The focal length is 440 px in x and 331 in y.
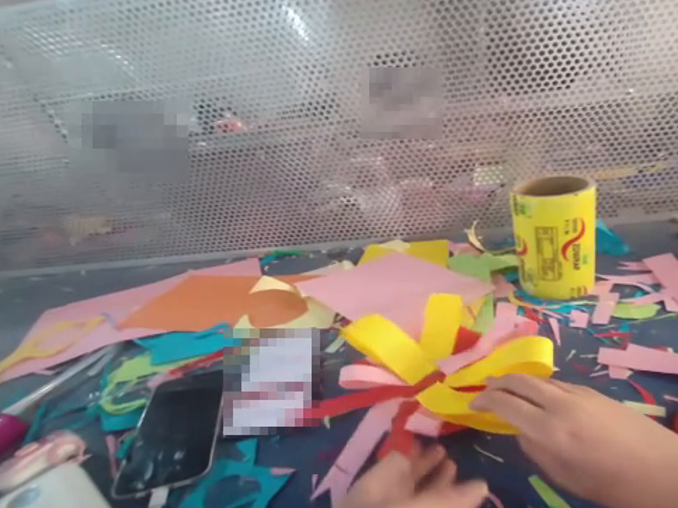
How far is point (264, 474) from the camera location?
13.63 inches

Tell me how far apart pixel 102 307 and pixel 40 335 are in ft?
0.28

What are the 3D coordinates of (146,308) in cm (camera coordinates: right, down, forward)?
(-27.0, 10.6, 69.0)

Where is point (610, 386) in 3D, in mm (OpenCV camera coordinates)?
(230, 149, 336)

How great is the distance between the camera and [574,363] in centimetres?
37.3

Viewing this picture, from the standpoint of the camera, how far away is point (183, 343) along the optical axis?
1.855ft

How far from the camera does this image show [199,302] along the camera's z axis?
26.26 inches

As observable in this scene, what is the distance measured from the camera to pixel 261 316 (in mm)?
589

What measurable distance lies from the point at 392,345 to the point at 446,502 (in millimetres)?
191

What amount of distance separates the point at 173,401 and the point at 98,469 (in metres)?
0.08

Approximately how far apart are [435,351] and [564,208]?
0.732 ft

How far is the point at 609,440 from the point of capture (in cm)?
20.5

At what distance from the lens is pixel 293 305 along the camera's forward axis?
0.59 metres

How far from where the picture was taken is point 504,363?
0.32 metres

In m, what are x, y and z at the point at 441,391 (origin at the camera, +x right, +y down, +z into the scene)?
(0.082, 0.145, 0.336)

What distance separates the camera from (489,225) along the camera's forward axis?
0.75m

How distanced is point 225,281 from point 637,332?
0.57m

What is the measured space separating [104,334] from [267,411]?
0.34 meters
